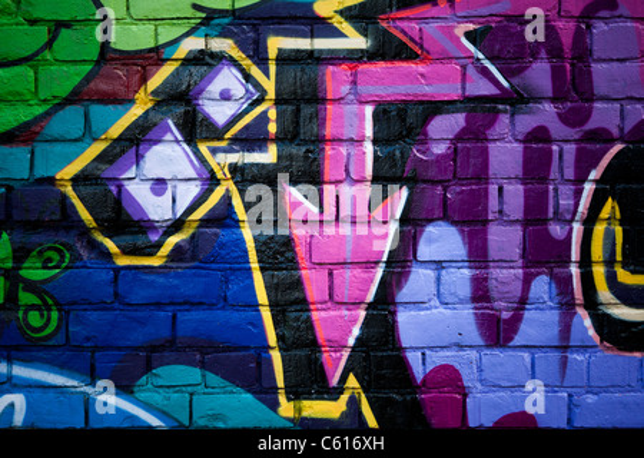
How long is the lavender painted brick near <561, 129>?
A: 22 cm B: 13 cm
-> A
Give me the depth of the lavender painted brick near <561, 129>.
A: 15 cm B: 93 cm C: 28 cm D: 51 cm
-> B
